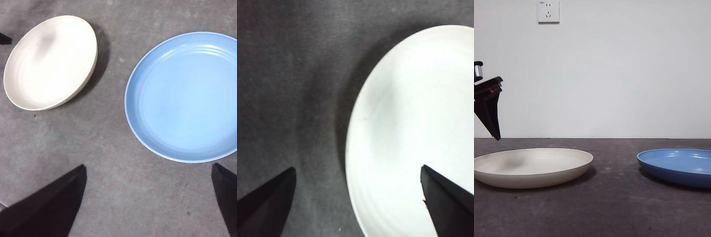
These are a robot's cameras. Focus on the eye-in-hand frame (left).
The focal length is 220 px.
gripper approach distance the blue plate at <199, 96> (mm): 212
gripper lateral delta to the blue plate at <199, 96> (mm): right by 73
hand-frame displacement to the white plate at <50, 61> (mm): left by 192, up by 17, forward by 341
